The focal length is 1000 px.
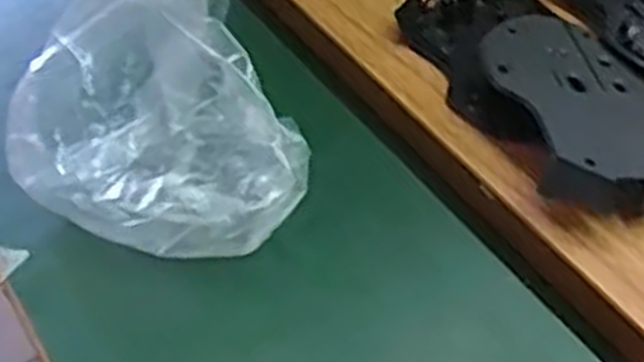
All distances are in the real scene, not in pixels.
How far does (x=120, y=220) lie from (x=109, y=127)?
4.0 centimetres

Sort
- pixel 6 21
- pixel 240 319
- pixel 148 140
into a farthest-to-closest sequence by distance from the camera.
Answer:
1. pixel 6 21
2. pixel 148 140
3. pixel 240 319

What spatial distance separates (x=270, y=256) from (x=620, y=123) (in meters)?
0.16

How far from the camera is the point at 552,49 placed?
16.98 inches

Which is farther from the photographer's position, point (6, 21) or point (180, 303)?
point (6, 21)

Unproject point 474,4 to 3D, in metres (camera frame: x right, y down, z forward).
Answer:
(0.074, -0.085, 0.478)

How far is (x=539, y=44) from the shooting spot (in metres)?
0.43

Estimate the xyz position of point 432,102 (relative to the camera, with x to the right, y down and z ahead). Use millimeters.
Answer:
(49, -35, 440)

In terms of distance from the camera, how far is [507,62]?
415 millimetres

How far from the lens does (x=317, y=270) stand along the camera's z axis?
0.42 m

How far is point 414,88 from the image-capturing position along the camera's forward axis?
1.481ft

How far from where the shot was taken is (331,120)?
0.46 meters

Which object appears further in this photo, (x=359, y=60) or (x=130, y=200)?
(x=359, y=60)

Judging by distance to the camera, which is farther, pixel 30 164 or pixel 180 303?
pixel 30 164

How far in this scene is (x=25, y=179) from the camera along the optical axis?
467 mm

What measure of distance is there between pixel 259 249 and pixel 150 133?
0.246ft

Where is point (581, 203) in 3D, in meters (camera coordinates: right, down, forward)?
(0.100, 0.009, 0.378)

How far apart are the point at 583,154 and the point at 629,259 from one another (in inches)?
1.70

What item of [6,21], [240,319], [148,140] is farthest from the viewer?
[6,21]

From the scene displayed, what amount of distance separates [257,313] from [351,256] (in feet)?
0.15

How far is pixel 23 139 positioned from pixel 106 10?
71mm

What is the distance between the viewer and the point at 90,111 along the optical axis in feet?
1.41

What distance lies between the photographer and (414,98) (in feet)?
1.46
